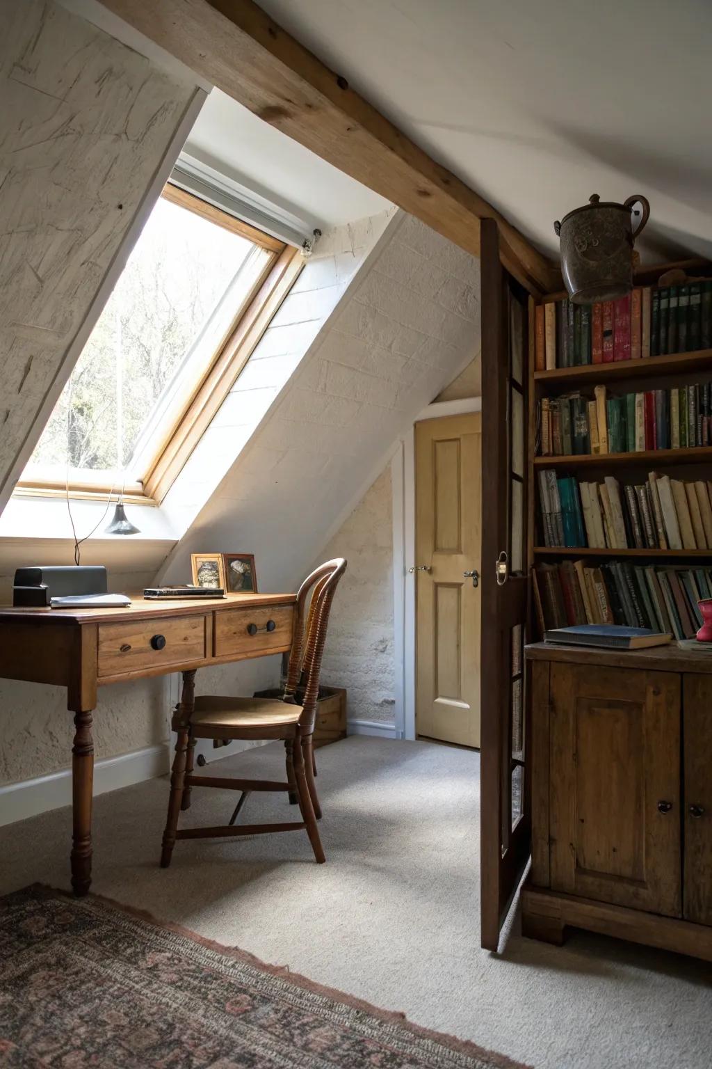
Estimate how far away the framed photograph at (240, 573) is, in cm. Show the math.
Edges: (240, 553), (240, 593)
Physical size ≈ 17.2 cm
Size in the image = 593 - 553 = 40 px
Focal length ≈ 750 px
Depth = focal length × physical size / size in the image = 750 × 17.2 / 40 = 322.5 cm
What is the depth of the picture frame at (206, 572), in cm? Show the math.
Edges: (208, 553), (208, 589)
Physical size ≈ 14.8 cm
Size in the image = 589 - 553 = 36 px
Depth = focal length × physical size / size in the image = 750 × 14.8 / 36 = 308.3 cm
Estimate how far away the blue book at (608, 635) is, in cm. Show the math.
Edges: (545, 634), (672, 639)
Physical size ≈ 32.2 cm
Size in the image = √((672 - 545)² + (639 - 634)²) = 127 px
Depth = focal length × physical size / size in the image = 750 × 32.2 / 127 = 190.2 cm
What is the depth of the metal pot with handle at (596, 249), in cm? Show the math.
Edges: (594, 194), (594, 303)
Physical size ≈ 26.2 cm
Size in the image = 303 - 194 = 109 px
Depth = focal length × physical size / size in the image = 750 × 26.2 / 109 = 180.3 cm
